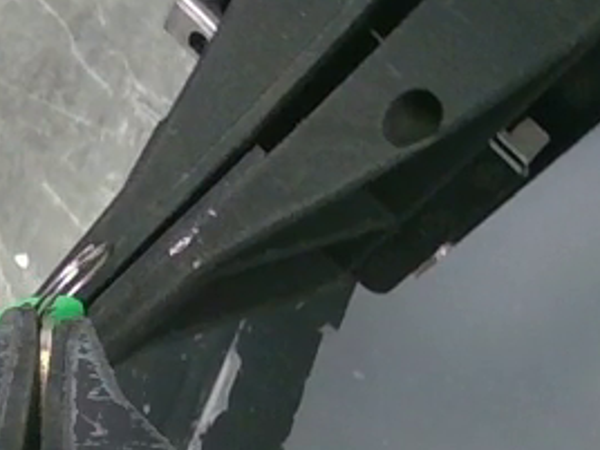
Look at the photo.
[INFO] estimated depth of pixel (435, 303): 0.695 metres
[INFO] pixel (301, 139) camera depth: 0.156 metres
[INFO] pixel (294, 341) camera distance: 0.627 metres
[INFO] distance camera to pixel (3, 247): 0.575 metres
